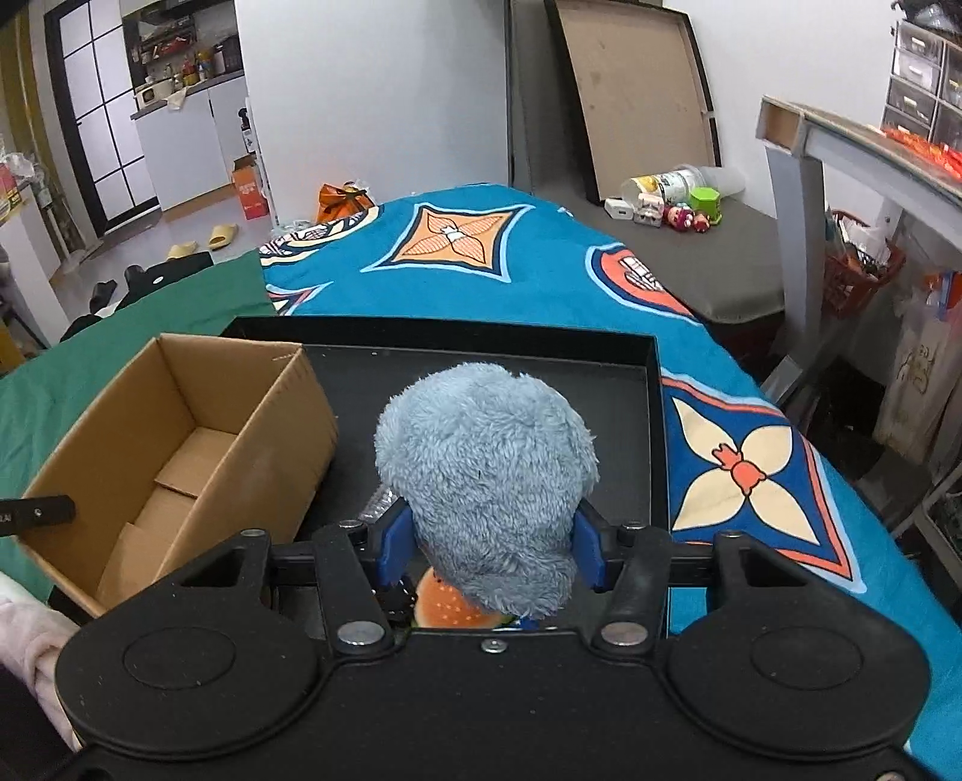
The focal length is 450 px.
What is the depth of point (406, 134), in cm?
139.6
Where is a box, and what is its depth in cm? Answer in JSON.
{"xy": [180, 445], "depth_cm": 31.5}
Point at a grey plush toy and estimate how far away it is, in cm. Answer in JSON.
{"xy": [486, 474], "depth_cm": 11.3}
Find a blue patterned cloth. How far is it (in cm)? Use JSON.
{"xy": [517, 270], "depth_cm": 48.6}
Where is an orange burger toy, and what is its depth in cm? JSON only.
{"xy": [448, 607], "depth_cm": 21.1}
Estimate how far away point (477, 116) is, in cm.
144.5
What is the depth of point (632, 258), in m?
0.507
